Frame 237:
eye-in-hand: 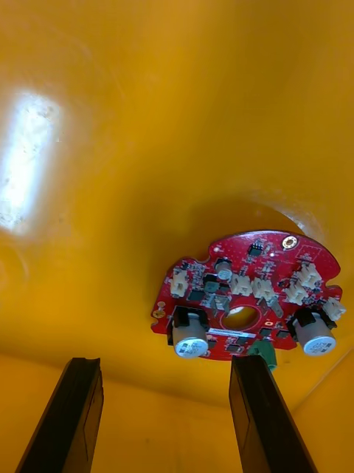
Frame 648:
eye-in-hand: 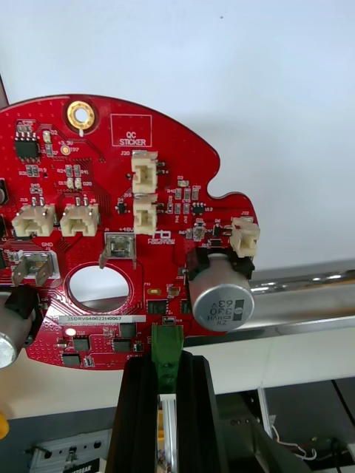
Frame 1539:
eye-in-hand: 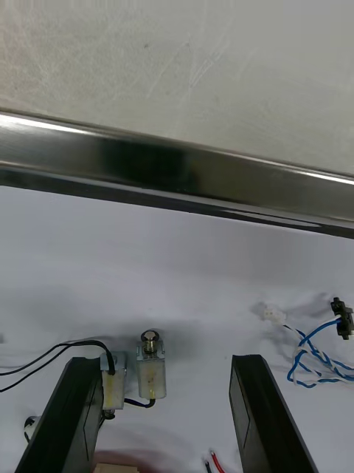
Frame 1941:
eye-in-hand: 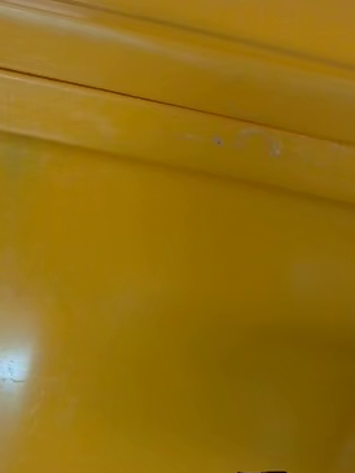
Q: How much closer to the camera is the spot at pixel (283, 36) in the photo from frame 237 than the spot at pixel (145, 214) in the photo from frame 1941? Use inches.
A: 4.1 inches
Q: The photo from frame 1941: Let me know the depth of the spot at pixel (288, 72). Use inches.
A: ~5.1 inches
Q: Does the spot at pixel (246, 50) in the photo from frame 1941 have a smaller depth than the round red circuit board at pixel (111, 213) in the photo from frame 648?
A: no
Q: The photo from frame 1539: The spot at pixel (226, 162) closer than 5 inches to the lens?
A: yes
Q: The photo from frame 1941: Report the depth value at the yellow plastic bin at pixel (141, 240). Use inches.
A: ~8.3 inches
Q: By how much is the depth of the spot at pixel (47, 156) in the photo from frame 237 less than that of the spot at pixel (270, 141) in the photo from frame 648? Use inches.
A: 1.5 inches
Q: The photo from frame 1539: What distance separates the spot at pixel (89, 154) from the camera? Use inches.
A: ~2.6 inches
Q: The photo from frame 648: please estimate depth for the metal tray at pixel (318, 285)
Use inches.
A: ~7.8 inches
